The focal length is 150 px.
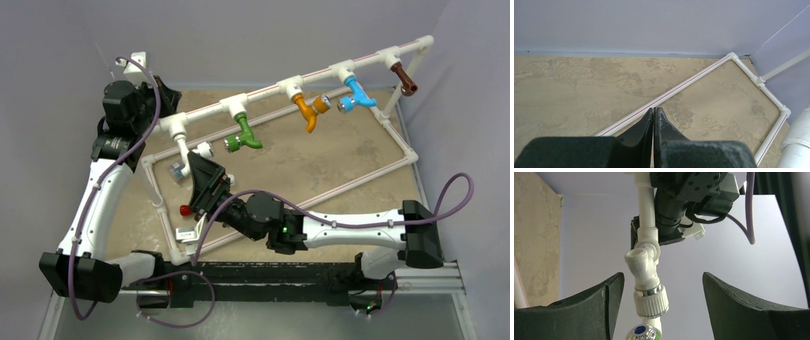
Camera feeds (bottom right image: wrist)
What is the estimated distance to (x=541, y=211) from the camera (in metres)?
0.56

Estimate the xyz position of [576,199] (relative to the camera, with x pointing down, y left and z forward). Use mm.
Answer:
(-295, 441, 747)

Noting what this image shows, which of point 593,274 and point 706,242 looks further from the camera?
point 706,242

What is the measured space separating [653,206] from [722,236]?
657 millimetres

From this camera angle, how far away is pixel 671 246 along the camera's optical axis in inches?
30.15

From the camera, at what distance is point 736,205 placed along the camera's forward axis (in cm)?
84.3

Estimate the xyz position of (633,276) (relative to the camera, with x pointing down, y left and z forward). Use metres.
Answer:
(0.085, 0.151, 0.726)

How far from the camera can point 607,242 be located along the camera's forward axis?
735mm

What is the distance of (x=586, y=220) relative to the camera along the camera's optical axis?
0.74 metres

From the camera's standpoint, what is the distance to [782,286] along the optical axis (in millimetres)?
804

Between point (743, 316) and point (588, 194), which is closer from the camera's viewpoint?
point (743, 316)

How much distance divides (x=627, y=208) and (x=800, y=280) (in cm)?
100.7

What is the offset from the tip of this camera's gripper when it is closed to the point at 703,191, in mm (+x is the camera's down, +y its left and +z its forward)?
(-96, -48, 33)

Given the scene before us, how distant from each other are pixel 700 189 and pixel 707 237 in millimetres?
644

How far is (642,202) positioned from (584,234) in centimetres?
61.5

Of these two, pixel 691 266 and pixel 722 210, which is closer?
pixel 722 210

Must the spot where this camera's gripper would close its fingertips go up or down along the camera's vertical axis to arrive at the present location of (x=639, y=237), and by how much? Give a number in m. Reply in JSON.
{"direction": "up", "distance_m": 0.048}

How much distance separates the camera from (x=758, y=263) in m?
0.81

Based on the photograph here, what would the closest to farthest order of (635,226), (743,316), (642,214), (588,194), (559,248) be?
(743,316), (642,214), (635,226), (559,248), (588,194)

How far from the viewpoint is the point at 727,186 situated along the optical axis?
0.738 feet

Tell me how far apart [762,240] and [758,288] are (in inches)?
10.40

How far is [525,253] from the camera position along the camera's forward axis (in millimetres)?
478

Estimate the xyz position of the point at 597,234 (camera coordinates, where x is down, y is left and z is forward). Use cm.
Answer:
(-11.5, 32.7, 73.5)

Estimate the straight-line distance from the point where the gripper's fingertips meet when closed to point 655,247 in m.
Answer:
0.10

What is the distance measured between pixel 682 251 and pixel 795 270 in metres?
0.64

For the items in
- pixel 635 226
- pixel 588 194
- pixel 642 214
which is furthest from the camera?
pixel 588 194

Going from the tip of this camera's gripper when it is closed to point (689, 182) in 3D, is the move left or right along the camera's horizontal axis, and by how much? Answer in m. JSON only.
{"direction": "right", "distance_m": 0.029}
